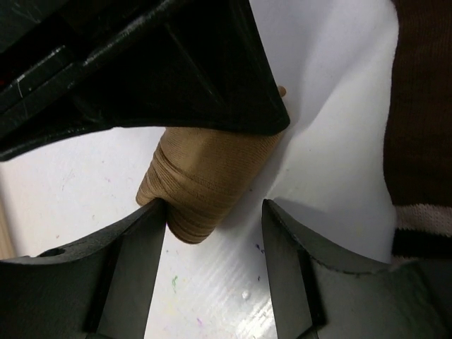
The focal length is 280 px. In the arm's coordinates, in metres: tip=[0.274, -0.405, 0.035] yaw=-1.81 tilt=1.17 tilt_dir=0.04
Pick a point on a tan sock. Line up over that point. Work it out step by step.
Tan sock: at (203, 169)
Going straight down, the gripper lands at: (214, 204)
Offset right in the picture: about 0.007 m (measured parallel to the ground, though from here the point appears left of the landing spot)
Offset up in the picture: about 0.015 m
Picture right, in the arm's axes = (cos(yaw), sin(yaw)) = (cos(-1.81), sin(-1.81)) = (-0.237, -0.972)
Picture up, in the arm's axes = (-sin(yaw), cos(yaw)) = (0.972, -0.237)
Move = offset right * picture right + offset up * picture up = 0.007 * (-0.237, -0.972) + 0.015 * (0.972, -0.237) = (0.013, -0.010) m
Goal = tip + move = (0.274, -0.405) + (0.013, -0.010) = (0.287, -0.415) m
Length of the move = sqrt(0.013^2 + (-0.010)^2) = 0.016 m
Already lined up (within 0.02 m)? 0.016 < 0.02, so yes
